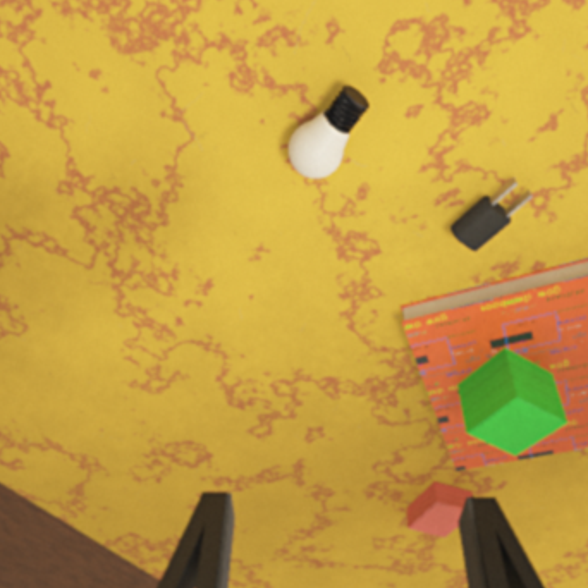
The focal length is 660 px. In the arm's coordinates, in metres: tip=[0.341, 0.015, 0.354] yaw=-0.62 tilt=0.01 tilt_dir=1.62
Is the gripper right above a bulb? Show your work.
Bulb: at (327, 134)
Going straight down, the gripper lands at: (336, 10)
Error right in the image ≈ -0.003 m
Error up in the image ≈ -0.050 m
Image right, in the arm's axes = (cos(yaw), sin(yaw)) = (cos(-0.62), sin(-0.62)) = (0.814, -0.581)
Image up, in the arm's axes = (-sin(yaw), cos(yaw)) = (0.581, 0.814)
Move = error right * image right + error up * image up = -0.003 * (0.814, -0.581) + (-0.050) * (0.581, 0.814) = (-0.031, -0.039) m
Target = tip + move = (0.341, 0.015) + (-0.031, -0.039) = (0.310, -0.024) m
Distance to move = sqrt((-0.031)^2 + (-0.039)^2) = 0.050 m
Lined up (within 0.02 m)? 0.050 >= 0.02, so no
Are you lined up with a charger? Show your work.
Charger: at (487, 217)
Going straight down, the gripper lands at: (336, 10)
Error right in the image ≈ 0.089 m
Error up in the image ≈ -0.102 m
Image right, in the arm's axes = (cos(yaw), sin(yaw)) = (cos(-0.62), sin(-0.62)) = (0.814, -0.581)
Image up, in the arm's axes = (-sin(yaw), cos(yaw)) = (0.581, 0.814)
Move = error right * image right + error up * image up = 0.089 * (0.814, -0.581) + (-0.102) * (0.581, 0.814) = (0.013, -0.135) m
Target = tip + move = (0.341, 0.015) + (0.013, -0.135) = (0.354, -0.120) m
Distance to move = sqrt(0.013^2 + (-0.135)^2) = 0.136 m
Lined up (within 0.02 m)? 0.136 >= 0.02, so no
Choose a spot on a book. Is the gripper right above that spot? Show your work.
Book: at (532, 329)
Going straight down, the gripper lands at: (336, 10)
Error right in the image ≈ 0.135 m
Error up in the image ≈ -0.186 m
Image right, in the arm's axes = (cos(yaw), sin(yaw)) = (cos(-0.62), sin(-0.62)) = (0.814, -0.581)
Image up, in the arm's axes = (-sin(yaw), cos(yaw)) = (0.581, 0.814)
Move = error right * image right + error up * image up = 0.135 * (0.814, -0.581) + (-0.186) * (0.581, 0.814) = (0.002, -0.230) m
Target = tip + move = (0.341, 0.015) + (0.002, -0.230) = (0.343, -0.215) m
Distance to move = sqrt(0.002^2 + (-0.230)^2) = 0.230 m
Lined up (within 0.02 m)? 0.230 >= 0.02, so no
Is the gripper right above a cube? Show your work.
Cube: at (511, 403)
Going straight down, the gripper lands at: (336, 10)
Error right in the image ≈ 0.119 m
Error up in the image ≈ -0.208 m
Image right, in the arm's axes = (cos(yaw), sin(yaw)) = (cos(-0.62), sin(-0.62)) = (0.814, -0.581)
Image up, in the arm's axes = (-sin(yaw), cos(yaw)) = (0.581, 0.814)
Move = error right * image right + error up * image up = 0.119 * (0.814, -0.581) + (-0.208) * (0.581, 0.814) = (-0.024, -0.238) m
Target = tip + move = (0.341, 0.015) + (-0.024, -0.238) = (0.317, -0.223) m
Distance to move = sqrt((-0.024)^2 + (-0.238)^2) = 0.239 m
Lined up (within 0.02 m)? 0.239 >= 0.02, so no
